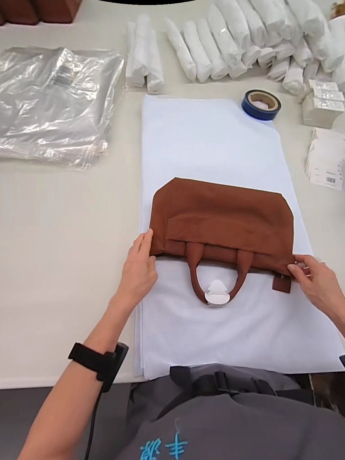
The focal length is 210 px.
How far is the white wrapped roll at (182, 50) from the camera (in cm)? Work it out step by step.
Edges: (165, 18), (195, 80)
Actual size ≈ 23.8 cm
Size in pixels = √((195 − 165)² + (80 − 18)²) = 69 px
Depth = focal length × actual size ÷ size in pixels = 210 × 23.8 ÷ 69 = 72.4 cm
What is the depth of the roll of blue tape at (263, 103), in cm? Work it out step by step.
Edges: (241, 105), (281, 105)
Actual size ≈ 12.2 cm
Size in pixels = 281 − 241 = 40 px
Depth = focal length × actual size ÷ size in pixels = 210 × 12.2 ÷ 40 = 64.0 cm
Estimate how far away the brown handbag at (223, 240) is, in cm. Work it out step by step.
Edges: (151, 241), (293, 241)
Actual size ≈ 29.6 cm
Size in pixels = 293 − 151 = 142 px
Depth = focal length × actual size ÷ size in pixels = 210 × 29.6 ÷ 142 = 43.8 cm
